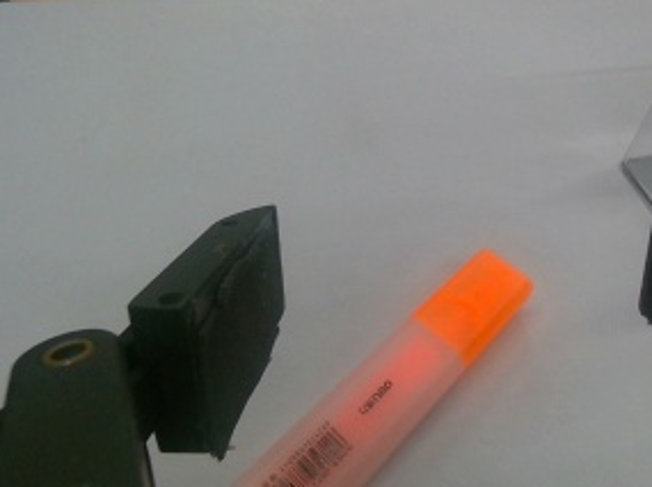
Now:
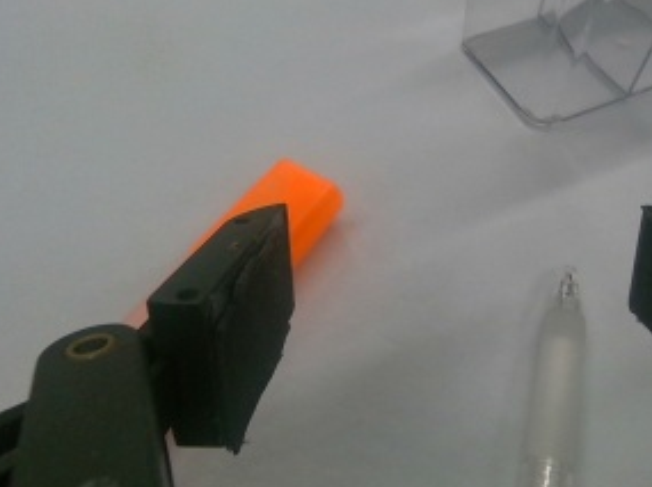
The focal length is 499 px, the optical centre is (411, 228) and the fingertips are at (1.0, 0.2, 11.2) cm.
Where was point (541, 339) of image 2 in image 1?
out of view
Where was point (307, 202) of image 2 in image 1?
[504, 292]
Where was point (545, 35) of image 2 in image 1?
out of view
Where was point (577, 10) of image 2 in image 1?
out of view
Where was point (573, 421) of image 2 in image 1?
out of view
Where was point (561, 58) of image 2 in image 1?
out of view
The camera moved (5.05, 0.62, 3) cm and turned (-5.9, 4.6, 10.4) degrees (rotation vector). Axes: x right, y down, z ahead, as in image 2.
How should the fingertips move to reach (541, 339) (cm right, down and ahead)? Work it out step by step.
Same point in image 1: out of view, so can't triangulate
Estimated depth ≈ 13.8 cm
Right of the camera = (x − centre x) × depth / focal length = (541 − 411) × 13.8 / 499 = 3.6 cm
Down from the camera = (y − centre y) × depth / focal length = (339 − 228) × 13.8 / 499 = 3.1 cm
Offset = (right, down, depth) − fingertips = (3.6, 3.1, 13.8) − (1.0, 0.2, 11.2) = (2.6, 2.9, 2.6) cm
Would closing now pinch that exact spot? no
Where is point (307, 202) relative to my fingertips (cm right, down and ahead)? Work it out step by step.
Same point in image 1: (504, 292)
Lens distortion: small
Without the rotation = (504, 292) rotated by (5.9, -4.6, -10.4) degrees = (468, 226)
Shift in x = 468 − 307 = 161 px
Pixels from centre = 468 − 411 = 57 px
Depth = (focal length × move right − pixels from centre × move ahead) / shift = (499 × 5.05 − 57 × 3) / 161 = (2519.95 − 171) / 161 = 2348.95 / 161 = 14.6 cm
Right of the camera = (x − centre x) × depth / focal length = (307 − 411) × 14.6 / 499 = -3.0 cm
Down from the camera = (y − centre y) × depth / focal length = (202 − 228) × 14.6 / 499 = -0.8 cm
Offset = (right, down, depth) − fingertips = (-3.0, -0.8, 14.6) − (1.0, 0.2, 11.2) = (-4.0, -1.0, 3.4) cm
Would closing now pinch that exact spot? no
